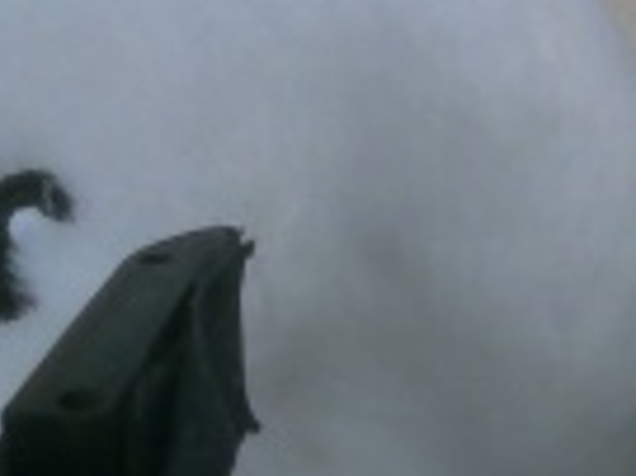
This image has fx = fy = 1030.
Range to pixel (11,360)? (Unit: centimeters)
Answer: around 13.0 cm
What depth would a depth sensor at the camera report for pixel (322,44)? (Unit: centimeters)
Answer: around 12.5 cm
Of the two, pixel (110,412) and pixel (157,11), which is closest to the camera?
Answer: pixel (110,412)
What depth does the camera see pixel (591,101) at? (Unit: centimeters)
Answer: around 12.3 cm
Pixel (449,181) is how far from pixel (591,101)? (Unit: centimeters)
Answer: around 2.0 cm
